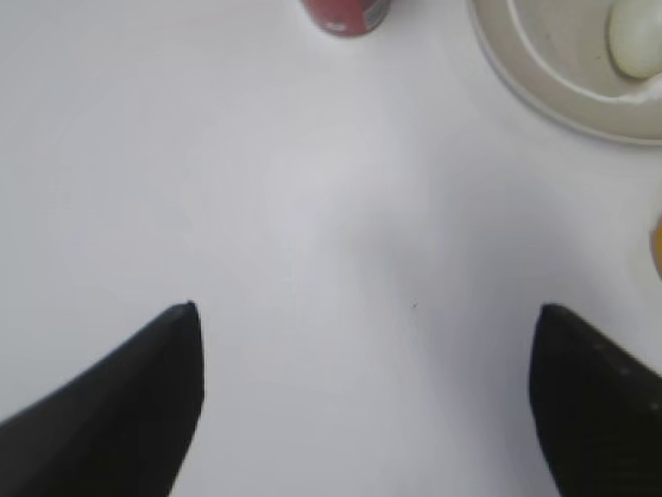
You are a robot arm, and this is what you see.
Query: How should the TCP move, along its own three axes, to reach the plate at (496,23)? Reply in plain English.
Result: In the tool frame, the offset from the fingertips to the plate at (496,23) is 3.0 inches right, 1.9 inches up and 10.0 inches forward.
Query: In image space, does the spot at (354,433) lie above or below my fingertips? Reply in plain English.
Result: The spot at (354,433) appears below the fingertips in the camera image.
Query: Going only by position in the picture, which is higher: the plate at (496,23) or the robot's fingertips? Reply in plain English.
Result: In the picture, the plate at (496,23) appears higher than the robot's fingertips.
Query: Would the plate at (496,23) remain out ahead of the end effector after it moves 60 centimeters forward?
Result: No
